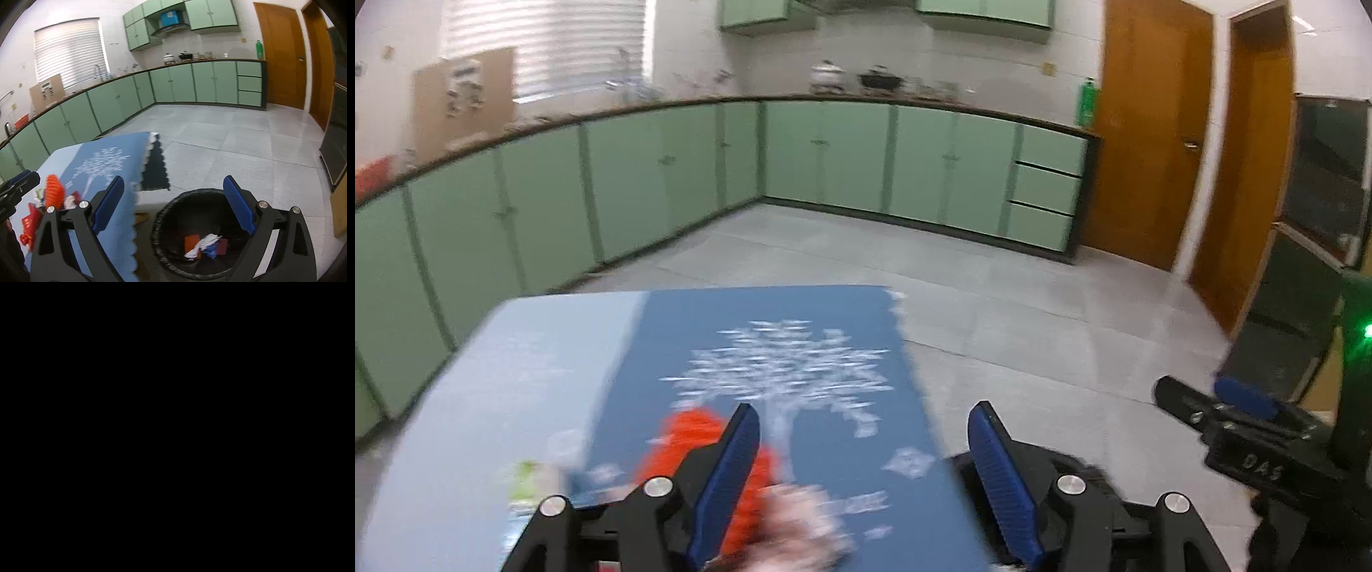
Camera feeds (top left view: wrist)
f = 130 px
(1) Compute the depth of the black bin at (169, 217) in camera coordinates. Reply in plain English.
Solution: The depth is 0.42 m.
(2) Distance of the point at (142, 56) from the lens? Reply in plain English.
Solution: Roughly 2.68 m.
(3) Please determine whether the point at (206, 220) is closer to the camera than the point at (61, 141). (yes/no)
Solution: Yes.
